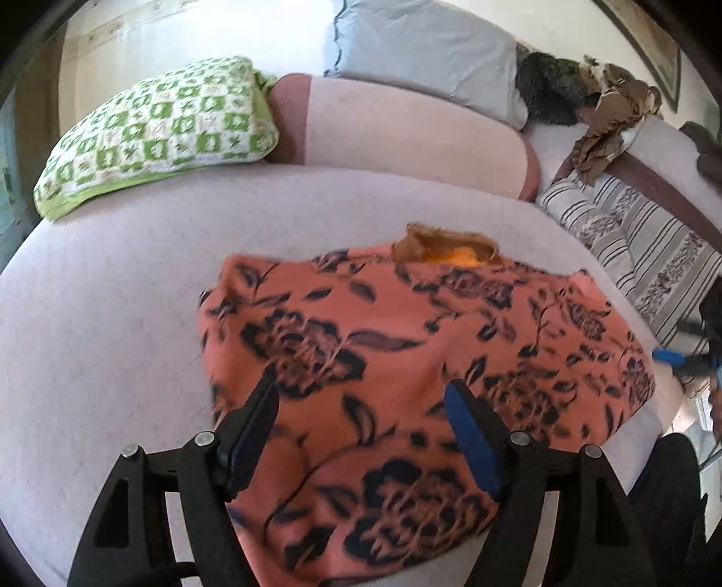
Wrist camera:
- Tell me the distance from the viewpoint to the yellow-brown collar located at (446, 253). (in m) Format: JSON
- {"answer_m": 0.304}
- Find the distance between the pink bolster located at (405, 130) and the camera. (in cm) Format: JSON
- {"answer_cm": 54.1}
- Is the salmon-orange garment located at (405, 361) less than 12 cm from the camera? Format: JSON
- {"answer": false}
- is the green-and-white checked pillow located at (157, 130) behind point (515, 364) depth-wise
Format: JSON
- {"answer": true}
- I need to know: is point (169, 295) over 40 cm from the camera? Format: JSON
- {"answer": false}
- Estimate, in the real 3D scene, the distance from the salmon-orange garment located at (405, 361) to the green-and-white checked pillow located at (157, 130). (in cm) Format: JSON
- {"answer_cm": 50.3}
